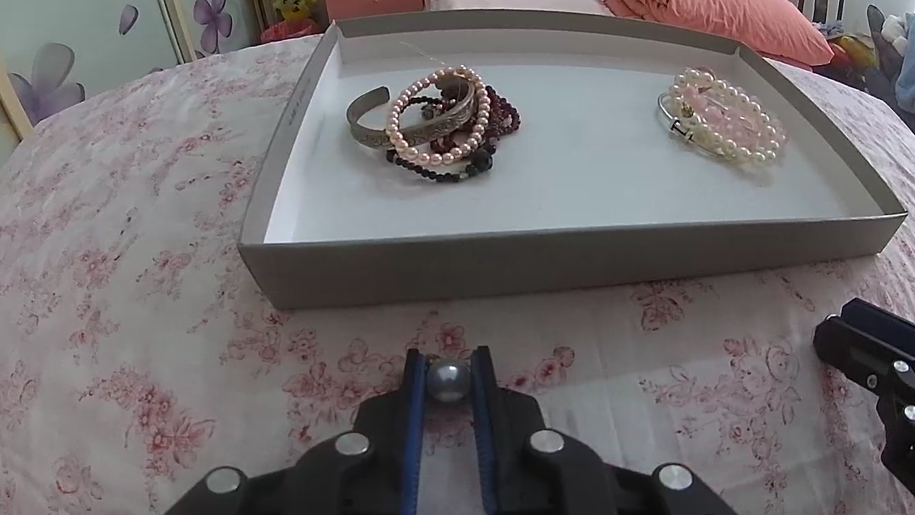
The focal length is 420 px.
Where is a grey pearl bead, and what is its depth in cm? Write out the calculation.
Pixel: (447, 381)
Endpoints: (447, 359), (447, 403)
Span in the image = 403 - 359 = 44 px
Real span: about 1.3 cm
Distance from the camera = focal length * real span / span in the image = 420 * 1.3 / 44 = 12.4 cm
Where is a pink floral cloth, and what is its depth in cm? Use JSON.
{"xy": [107, 294], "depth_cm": 14.9}
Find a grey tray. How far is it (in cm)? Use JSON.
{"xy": [573, 256], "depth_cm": 12.6}
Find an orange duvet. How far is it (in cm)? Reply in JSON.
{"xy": [716, 3], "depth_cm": 82.7}
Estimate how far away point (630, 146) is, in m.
0.199
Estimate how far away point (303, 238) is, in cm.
16.3
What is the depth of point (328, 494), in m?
0.060
